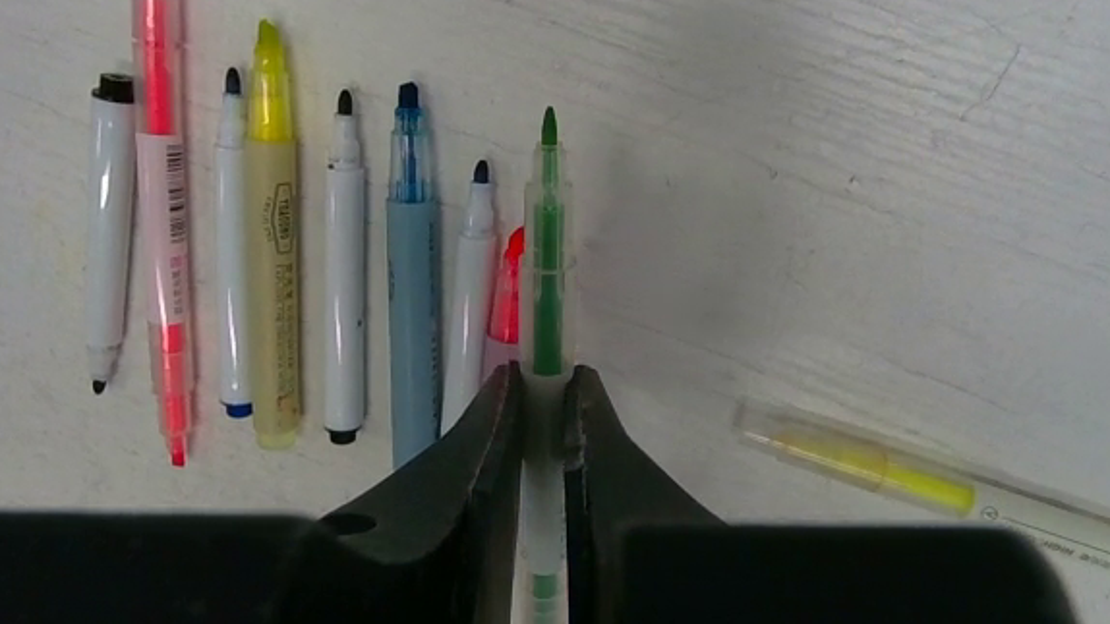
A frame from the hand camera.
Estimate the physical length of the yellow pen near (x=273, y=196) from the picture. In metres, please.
approximately 0.11 metres
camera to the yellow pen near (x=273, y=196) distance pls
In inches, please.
approximately 7 inches
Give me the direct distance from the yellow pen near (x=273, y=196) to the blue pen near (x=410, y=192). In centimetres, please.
approximately 3 centimetres
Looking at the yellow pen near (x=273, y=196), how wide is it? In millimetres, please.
approximately 11 millimetres
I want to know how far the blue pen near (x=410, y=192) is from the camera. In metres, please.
approximately 0.17 metres
